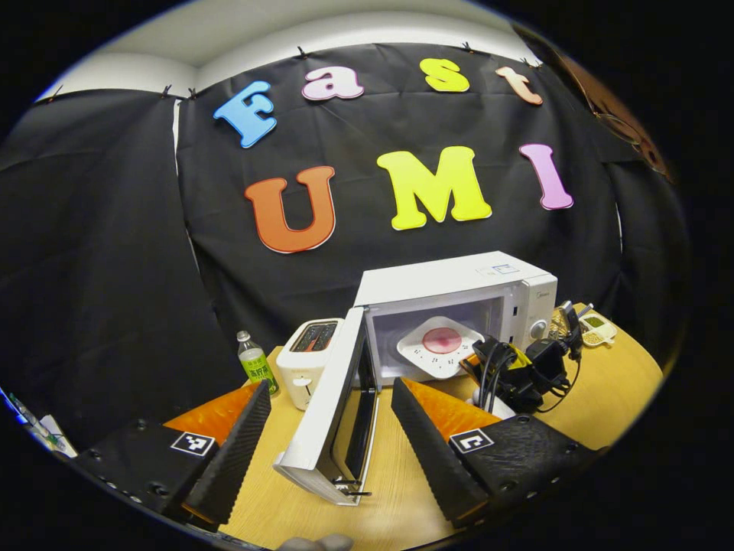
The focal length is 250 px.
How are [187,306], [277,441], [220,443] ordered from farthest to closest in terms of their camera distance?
[187,306] > [277,441] > [220,443]

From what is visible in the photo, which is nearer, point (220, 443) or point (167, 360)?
point (220, 443)

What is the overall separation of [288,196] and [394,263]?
0.414m

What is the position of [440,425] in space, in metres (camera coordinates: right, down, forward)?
(0.036, 0.077, 0.089)

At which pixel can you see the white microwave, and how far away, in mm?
[461,283], 436 mm

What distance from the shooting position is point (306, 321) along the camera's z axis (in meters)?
0.766

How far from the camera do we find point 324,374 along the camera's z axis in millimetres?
236

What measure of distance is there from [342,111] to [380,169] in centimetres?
28.3

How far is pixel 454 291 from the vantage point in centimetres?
40.2

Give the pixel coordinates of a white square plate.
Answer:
[442,343]

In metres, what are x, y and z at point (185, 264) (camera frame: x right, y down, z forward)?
(-0.602, -0.045, 0.650)

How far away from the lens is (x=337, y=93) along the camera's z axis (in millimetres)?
630

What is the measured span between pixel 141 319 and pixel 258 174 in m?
0.660

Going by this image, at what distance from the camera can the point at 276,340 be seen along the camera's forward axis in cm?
79.4

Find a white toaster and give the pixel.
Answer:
(308,356)

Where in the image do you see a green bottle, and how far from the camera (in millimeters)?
[257,366], 452 millimeters

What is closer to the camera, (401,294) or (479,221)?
(401,294)

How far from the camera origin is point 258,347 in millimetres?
467

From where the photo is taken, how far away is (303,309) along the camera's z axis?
761mm

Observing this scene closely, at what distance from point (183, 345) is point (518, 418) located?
0.888m

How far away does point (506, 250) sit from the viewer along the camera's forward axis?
28.60 inches
